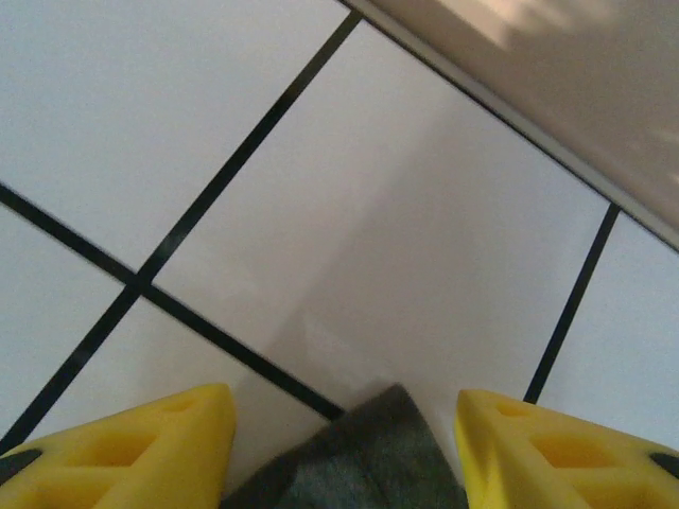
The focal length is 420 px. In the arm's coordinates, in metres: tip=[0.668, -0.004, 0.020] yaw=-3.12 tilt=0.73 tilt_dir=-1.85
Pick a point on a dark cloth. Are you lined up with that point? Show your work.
Dark cloth: pixel (376, 458)
Going straight down, the gripper lands at: (336, 406)
Offset right in the image ≈ 0.009 m
Offset up in the image ≈ -0.011 m
Image right, in the arm's axes = (cos(yaw), sin(yaw)) = (cos(-3.12), sin(-3.12)) = (-1.000, -0.022)
Image up, in the arm's axes = (-sin(yaw), cos(yaw)) = (0.022, -1.000)
Move = offset right × image right + offset up × image up = 0.009 × (-1.000, -0.022) + (-0.011) × (0.022, -1.000) = (-0.009, 0.011) m
New position = tip + move = (0.668, -0.004) + (-0.009, 0.011) = (0.659, 0.007) m
Distance to move = √((-0.009)² + 0.011²) = 0.014 m
Lined up (within 0.02 m)? 0.014 < 0.02, so yes
